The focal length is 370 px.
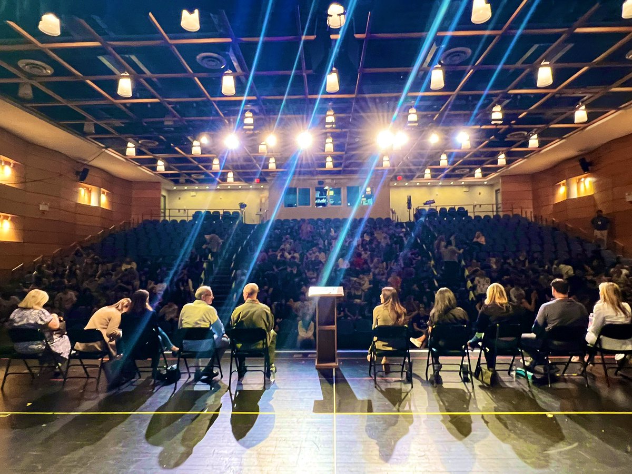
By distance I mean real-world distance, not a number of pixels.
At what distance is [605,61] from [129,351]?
800cm

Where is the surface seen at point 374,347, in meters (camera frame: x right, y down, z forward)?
(0.70, 1.32, 4.39)

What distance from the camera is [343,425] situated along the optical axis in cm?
309

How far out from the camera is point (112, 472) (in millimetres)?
2430

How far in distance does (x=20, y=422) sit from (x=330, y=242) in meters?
7.43

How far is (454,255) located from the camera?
9.02m

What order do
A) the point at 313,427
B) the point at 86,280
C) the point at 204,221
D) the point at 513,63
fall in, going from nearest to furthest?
the point at 313,427 < the point at 513,63 < the point at 86,280 < the point at 204,221

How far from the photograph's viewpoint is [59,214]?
10.7 meters

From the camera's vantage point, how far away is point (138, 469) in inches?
97.1

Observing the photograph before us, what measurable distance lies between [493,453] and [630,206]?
402 inches

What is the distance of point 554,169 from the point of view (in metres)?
13.4

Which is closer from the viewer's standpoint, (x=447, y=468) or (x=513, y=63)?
(x=447, y=468)

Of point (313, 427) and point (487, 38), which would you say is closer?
point (313, 427)

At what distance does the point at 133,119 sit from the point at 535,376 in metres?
8.81

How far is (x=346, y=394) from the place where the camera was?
3.79 meters

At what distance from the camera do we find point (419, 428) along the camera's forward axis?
303 cm

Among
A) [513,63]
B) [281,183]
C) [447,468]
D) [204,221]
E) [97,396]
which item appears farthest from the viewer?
[281,183]

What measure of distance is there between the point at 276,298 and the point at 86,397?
350 centimetres

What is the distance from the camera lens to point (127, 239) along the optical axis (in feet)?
35.2

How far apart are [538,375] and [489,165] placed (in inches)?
422

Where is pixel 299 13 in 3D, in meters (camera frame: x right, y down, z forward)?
(-0.21, -2.80, 4.63)

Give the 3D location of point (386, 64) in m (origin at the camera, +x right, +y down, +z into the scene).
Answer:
(1.17, -2.84, 6.10)

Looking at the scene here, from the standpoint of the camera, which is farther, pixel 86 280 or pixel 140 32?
pixel 86 280
